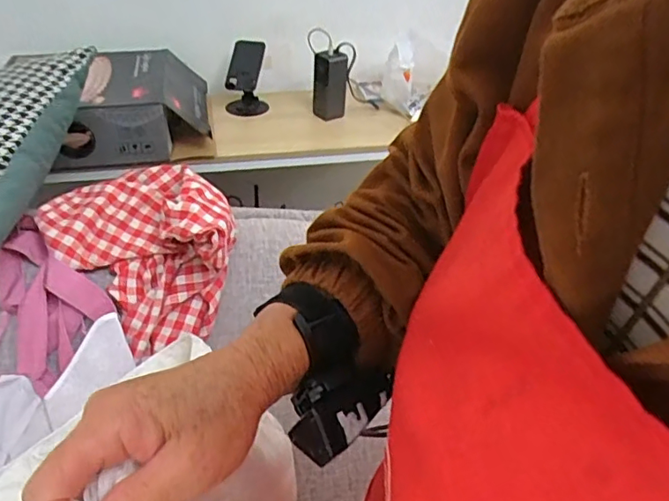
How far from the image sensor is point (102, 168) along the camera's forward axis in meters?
0.947

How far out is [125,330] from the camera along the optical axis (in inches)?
26.81

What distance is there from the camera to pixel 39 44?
1338 mm

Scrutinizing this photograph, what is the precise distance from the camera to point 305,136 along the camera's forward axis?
1083 mm

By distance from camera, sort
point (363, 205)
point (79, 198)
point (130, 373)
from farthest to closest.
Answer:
point (79, 198) → point (130, 373) → point (363, 205)

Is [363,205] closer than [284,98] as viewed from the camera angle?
Yes

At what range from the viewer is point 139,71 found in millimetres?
1019

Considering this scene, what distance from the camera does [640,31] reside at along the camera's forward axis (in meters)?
0.154

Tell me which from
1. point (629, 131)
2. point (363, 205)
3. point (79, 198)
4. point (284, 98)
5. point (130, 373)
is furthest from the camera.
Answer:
point (284, 98)

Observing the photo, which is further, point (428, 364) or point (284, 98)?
point (284, 98)

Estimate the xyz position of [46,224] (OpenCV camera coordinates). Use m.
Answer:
(-0.370, -0.033, 0.689)

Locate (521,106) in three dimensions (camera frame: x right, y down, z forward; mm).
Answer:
(80, -62, 249)

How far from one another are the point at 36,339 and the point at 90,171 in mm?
385

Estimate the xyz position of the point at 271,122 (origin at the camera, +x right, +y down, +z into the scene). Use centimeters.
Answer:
(-12.9, -26.2, 113.6)

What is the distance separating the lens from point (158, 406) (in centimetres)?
26.9

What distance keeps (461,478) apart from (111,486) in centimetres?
16.7

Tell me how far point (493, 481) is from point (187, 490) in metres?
0.143

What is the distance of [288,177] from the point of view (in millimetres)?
1324

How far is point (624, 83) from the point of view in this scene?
154 millimetres

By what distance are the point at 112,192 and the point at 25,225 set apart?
12.9 cm

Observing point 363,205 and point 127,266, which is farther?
point 127,266

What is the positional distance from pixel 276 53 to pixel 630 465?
1.170m

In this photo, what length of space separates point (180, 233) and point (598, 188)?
572mm
